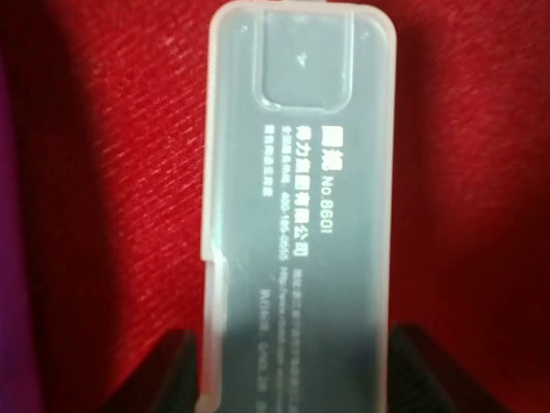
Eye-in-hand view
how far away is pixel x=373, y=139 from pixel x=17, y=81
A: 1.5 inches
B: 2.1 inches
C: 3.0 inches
C

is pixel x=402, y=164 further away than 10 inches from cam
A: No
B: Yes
A

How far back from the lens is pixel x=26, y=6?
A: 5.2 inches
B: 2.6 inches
A

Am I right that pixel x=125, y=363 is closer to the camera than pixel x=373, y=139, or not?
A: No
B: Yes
A

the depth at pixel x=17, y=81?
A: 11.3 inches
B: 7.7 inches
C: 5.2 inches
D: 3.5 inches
C

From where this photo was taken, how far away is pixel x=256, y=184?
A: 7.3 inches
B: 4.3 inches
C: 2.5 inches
B

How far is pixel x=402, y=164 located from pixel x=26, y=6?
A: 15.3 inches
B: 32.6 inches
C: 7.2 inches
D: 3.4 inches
D

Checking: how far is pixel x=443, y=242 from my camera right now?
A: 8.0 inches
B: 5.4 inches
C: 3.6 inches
B

